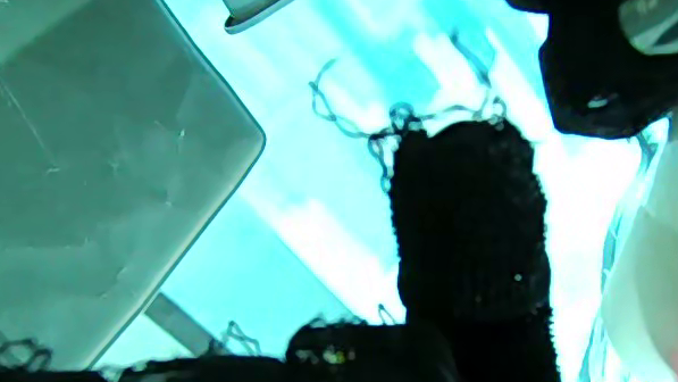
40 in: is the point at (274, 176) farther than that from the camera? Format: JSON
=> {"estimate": false}
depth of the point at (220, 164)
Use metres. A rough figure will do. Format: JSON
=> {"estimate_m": 0.53}
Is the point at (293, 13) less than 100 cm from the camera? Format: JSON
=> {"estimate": true}
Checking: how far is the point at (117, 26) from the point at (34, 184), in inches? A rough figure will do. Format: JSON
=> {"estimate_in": 5}
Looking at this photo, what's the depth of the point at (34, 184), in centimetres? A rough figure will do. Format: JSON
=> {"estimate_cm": 44}
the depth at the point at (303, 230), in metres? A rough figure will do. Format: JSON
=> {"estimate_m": 0.57}
